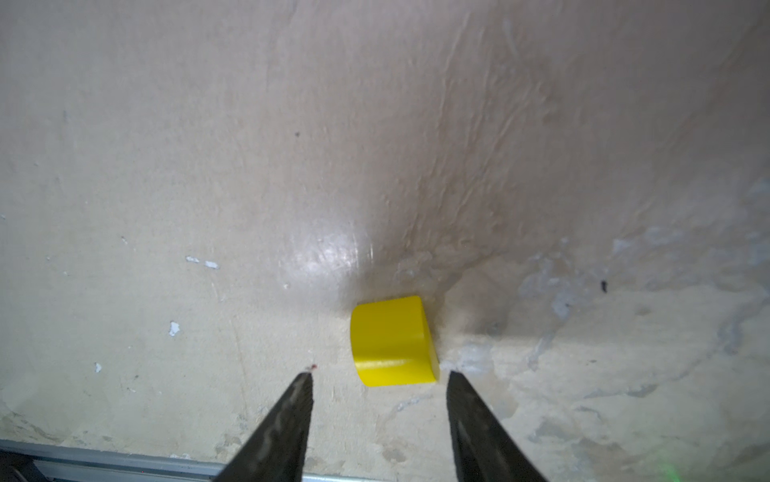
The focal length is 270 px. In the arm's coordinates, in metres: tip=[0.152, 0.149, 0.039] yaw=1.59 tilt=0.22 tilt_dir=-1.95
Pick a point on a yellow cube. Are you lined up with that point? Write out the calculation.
Yellow cube: pixel (394, 352)
Spot straight below the gripper: (382, 371)
Offset right in the image ≈ 0.004 m
Offset up in the image ≈ 0.008 m
Image right, in the arm's axes = (cos(yaw), sin(yaw)) = (cos(1.59), sin(1.59)) = (-0.019, 1.000)
Image up, in the arm's axes = (-sin(yaw), cos(yaw)) = (-1.000, -0.019)
Move = offset right × image right + offset up × image up = 0.004 × (-0.019, 1.000) + 0.008 × (-1.000, -0.019) = (-0.008, 0.004) m
Goal = tip + move = (0.152, 0.149) + (-0.008, 0.004) = (0.144, 0.153) m
Length of the move = √((-0.008)² + 0.004²) = 0.009 m
Lined up (within 0.02 m)? 0.009 < 0.02, so yes
